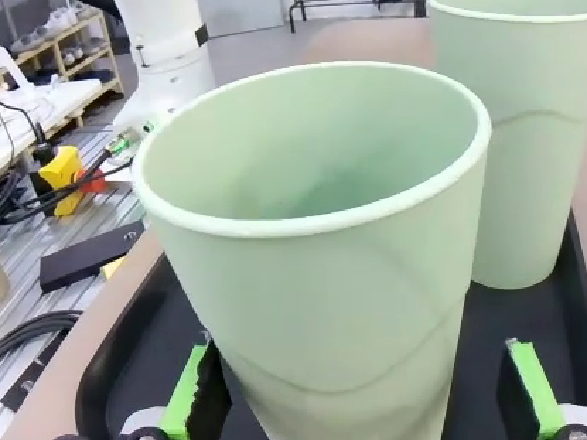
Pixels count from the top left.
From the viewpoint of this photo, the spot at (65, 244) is 66.3 cm away.
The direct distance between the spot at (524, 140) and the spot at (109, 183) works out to 64.2 cm.
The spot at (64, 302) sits 56.8 cm from the camera.
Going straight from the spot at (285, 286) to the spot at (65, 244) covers 64.7 cm.
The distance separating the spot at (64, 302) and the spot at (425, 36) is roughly 59.1 cm.
